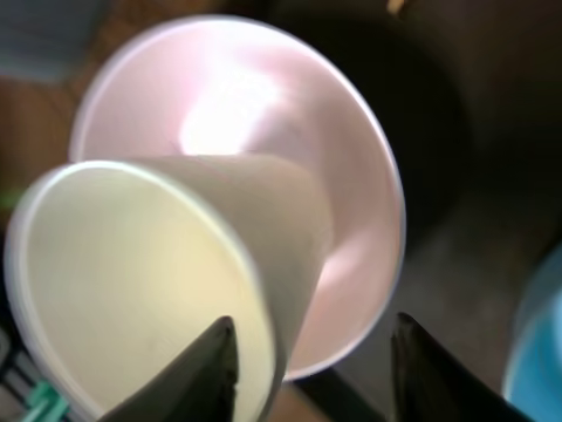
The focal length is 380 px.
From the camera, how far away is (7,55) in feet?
0.541

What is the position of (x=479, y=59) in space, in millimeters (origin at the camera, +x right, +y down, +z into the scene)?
(68, -52, 125)

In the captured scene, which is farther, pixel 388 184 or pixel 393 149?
pixel 393 149

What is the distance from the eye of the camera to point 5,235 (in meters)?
0.250

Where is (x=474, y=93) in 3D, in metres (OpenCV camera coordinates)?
(0.068, -0.041, 0.128)

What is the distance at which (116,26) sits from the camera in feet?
0.585

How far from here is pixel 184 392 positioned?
2.61 inches

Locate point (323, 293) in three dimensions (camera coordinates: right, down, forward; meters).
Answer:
(0.017, 0.033, 0.150)

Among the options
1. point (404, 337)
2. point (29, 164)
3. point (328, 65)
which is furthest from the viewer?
point (29, 164)

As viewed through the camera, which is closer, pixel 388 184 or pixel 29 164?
pixel 388 184

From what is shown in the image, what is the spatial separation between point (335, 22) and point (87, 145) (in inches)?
3.95

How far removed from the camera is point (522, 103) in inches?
4.86

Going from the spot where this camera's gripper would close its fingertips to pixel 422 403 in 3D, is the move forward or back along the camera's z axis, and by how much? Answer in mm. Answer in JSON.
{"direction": "back", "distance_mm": 37}

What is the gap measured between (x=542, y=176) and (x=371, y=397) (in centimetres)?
12.3

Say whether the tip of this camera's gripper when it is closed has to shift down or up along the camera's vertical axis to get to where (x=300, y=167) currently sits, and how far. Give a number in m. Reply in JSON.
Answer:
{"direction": "up", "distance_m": 0.052}

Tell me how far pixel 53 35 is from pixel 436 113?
0.166m

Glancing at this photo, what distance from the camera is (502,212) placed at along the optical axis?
0.135 m

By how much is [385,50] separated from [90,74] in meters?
0.143

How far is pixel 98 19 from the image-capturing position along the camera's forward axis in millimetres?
180

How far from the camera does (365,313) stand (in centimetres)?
11.7

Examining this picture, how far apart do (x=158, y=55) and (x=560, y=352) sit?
0.177 m

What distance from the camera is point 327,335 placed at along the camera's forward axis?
5.06 inches

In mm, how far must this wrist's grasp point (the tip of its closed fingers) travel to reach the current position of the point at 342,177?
68

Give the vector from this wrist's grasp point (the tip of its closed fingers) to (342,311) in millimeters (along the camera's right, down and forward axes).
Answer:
(15, 1, 37)

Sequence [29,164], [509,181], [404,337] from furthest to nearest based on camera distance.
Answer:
[29,164]
[509,181]
[404,337]

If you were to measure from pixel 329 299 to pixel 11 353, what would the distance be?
205 millimetres

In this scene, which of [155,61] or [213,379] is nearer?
[213,379]
